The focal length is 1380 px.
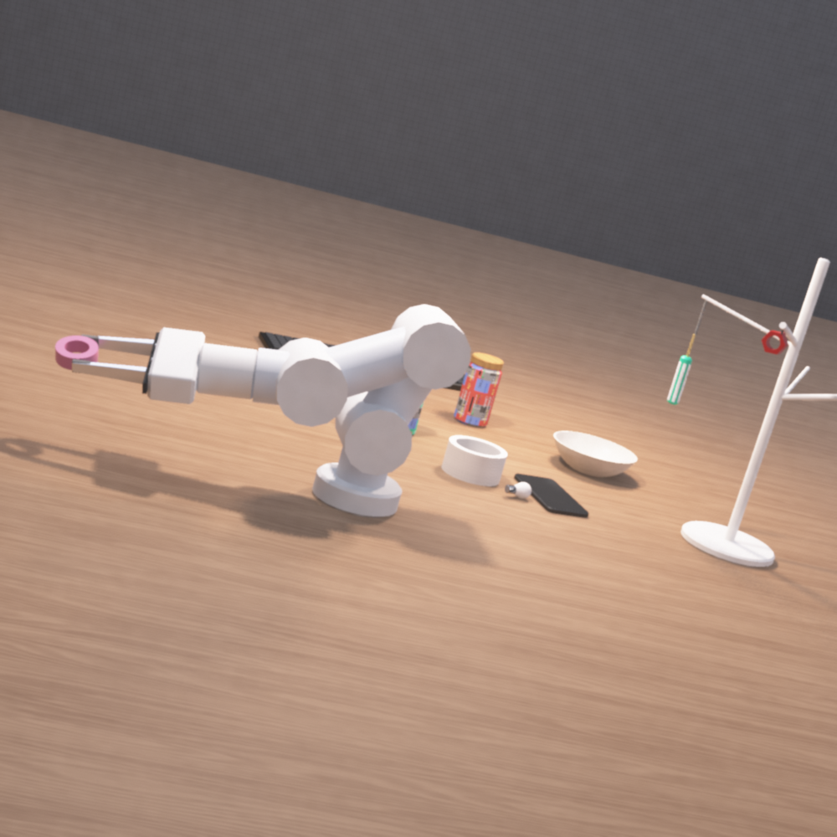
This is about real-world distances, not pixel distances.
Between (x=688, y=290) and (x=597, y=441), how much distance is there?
9.952ft

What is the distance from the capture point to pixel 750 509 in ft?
8.089

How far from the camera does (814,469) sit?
9.578ft

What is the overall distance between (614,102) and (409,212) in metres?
0.903

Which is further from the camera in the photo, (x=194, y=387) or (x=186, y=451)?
(x=186, y=451)

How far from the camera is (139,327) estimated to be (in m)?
2.567

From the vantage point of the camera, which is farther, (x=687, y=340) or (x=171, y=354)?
(x=687, y=340)

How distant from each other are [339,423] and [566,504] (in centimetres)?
44.7

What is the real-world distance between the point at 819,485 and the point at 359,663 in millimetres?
1596

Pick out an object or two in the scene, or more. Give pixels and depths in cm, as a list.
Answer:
- nut (780, 337): 202.8 cm
- screwdriver (680, 377): 220.3 cm

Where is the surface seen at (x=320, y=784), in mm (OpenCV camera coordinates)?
(-85, 318, 1199)

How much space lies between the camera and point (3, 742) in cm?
113.3

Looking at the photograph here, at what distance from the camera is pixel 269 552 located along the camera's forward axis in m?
1.680

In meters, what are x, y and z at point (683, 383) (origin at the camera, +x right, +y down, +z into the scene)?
(0.424, -0.056, 2.208)

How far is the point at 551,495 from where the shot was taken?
2191 mm

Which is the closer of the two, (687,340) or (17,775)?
(17,775)

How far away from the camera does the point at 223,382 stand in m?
1.797

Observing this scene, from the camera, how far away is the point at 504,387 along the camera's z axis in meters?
2.886
